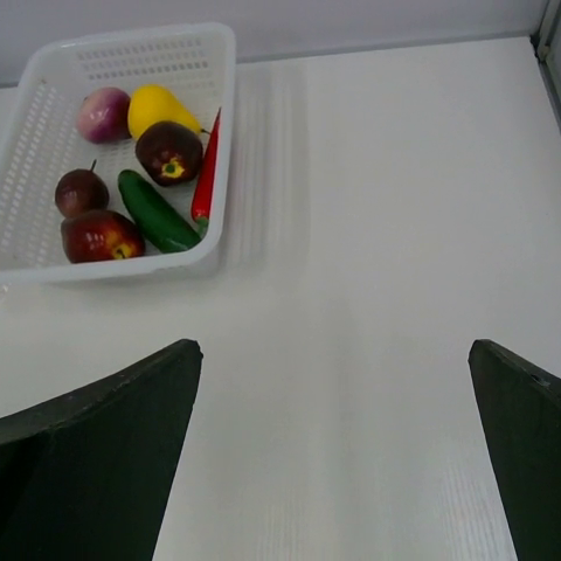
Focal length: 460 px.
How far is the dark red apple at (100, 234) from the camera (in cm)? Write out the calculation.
Physical size: about 7.9 cm
Edges: (63, 238), (139, 231)
Size in the image = sqrt((139 - 63)^2 + (238 - 231)^2) = 76 px
Depth = focal length * physical size / size in the image = 460 * 7.9 / 76 = 47.8 cm
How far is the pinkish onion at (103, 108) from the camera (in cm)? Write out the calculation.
Physical size: about 6.9 cm
Edges: (102, 143), (104, 88)
Size in the image = sqrt((104 - 102)^2 + (143 - 88)^2) = 55 px
Depth = focal length * physical size / size in the image = 460 * 6.9 / 55 = 57.7 cm
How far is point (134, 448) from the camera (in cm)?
10.2
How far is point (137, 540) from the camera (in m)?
0.10
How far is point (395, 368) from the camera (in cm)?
46.5
